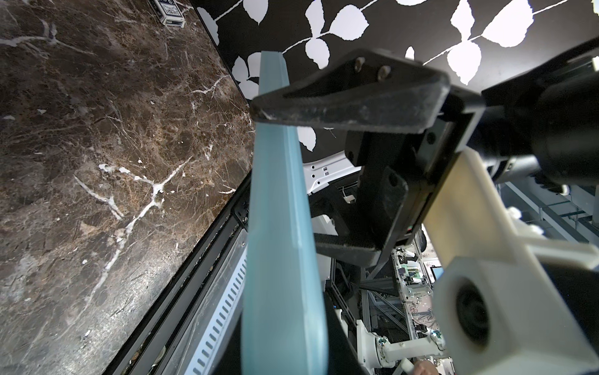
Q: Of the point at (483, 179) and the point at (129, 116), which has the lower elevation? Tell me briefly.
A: The one that's lower is the point at (129, 116).
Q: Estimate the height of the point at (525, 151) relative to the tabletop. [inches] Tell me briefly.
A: The point at (525, 151) is 15.8 inches above the tabletop.
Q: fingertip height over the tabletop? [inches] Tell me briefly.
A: To bring its tips level with the tabletop, the hand must descend 11.0 inches.
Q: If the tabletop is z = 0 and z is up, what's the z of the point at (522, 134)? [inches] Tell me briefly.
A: Measured up from the tabletop, the point at (522, 134) is at 15.8 inches.
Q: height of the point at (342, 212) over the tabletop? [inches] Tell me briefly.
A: Measured up from the tabletop, the point at (342, 212) is at 11.6 inches.
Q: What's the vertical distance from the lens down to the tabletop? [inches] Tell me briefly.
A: The lens's height over the tabletop is 13.1 inches.
